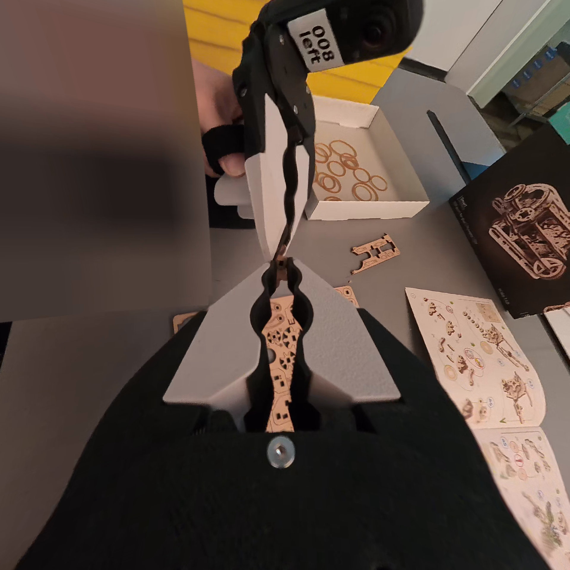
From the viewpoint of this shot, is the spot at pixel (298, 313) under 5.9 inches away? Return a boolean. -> true
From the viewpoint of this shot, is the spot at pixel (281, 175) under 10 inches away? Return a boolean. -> true
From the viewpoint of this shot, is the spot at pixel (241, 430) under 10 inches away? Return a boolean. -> true
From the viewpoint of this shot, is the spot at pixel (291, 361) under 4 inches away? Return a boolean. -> false
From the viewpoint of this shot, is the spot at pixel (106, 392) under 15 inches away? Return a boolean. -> true
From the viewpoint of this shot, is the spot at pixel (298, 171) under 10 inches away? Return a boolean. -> true
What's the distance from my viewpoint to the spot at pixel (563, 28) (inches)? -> about 90 inches
